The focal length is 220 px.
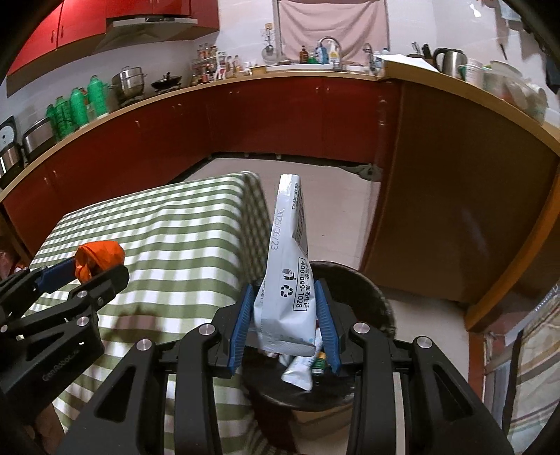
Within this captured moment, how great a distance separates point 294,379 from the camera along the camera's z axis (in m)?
0.239

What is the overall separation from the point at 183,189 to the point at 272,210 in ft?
3.014

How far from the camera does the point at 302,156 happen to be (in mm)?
1732

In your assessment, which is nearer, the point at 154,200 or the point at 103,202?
the point at 154,200

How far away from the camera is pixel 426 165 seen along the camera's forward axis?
0.405 m

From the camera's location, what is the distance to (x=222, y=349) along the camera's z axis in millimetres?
67

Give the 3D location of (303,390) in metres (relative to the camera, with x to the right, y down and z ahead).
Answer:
(0.027, 0.203, 0.227)

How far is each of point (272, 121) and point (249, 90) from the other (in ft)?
1.091

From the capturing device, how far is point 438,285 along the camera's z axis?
0.624 meters

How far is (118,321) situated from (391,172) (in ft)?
1.905

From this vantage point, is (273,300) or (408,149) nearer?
(273,300)

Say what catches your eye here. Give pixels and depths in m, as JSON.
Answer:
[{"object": "round black bin", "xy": [368, 298], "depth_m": 0.285}]

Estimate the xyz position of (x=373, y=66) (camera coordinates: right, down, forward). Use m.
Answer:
(0.766, -1.432, 1.277)

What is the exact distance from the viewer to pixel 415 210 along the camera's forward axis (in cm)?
49.2

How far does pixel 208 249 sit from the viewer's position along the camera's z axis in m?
0.220

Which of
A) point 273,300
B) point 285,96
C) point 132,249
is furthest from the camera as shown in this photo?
point 285,96

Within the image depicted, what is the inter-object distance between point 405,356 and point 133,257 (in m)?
0.274

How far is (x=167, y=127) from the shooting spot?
1.293 m
